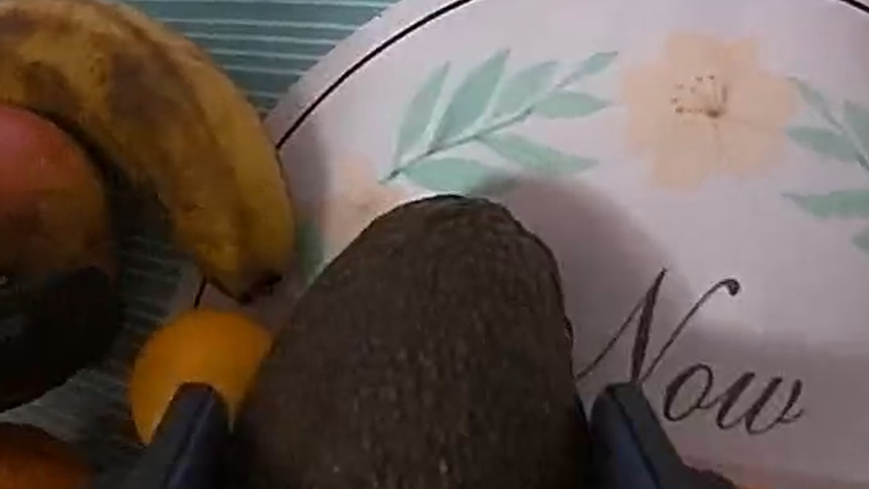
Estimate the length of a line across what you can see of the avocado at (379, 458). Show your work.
Actual span ≈ 5.2 cm
Edge pixels: (224, 484), (585, 425)
Apparent span = √((585 - 224)² + (484 - 425)²) = 366 px
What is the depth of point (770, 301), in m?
0.135
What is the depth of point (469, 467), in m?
0.098
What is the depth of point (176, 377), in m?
0.141
